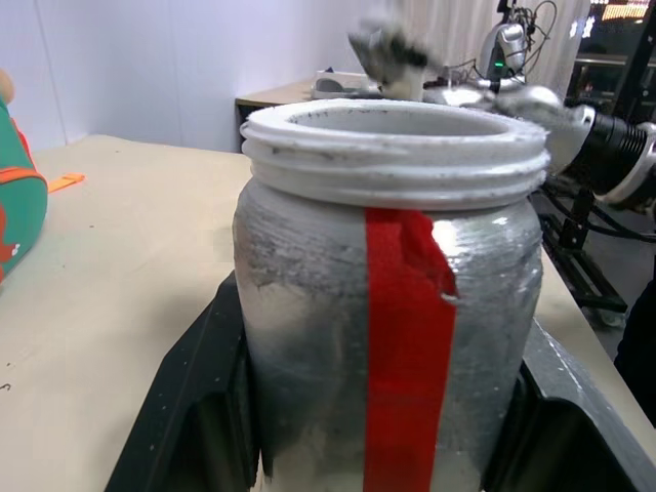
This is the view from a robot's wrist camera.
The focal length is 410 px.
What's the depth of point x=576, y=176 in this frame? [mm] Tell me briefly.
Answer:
Maybe 311 mm.
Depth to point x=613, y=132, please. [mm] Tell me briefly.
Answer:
291 mm or so.
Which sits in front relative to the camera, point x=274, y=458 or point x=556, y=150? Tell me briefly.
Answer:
Point x=274, y=458, I think.
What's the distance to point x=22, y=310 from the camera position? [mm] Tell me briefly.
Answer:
313 mm or so.
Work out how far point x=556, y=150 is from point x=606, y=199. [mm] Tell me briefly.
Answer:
64 mm or so.
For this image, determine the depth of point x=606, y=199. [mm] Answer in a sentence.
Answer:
The depth is 315 mm.
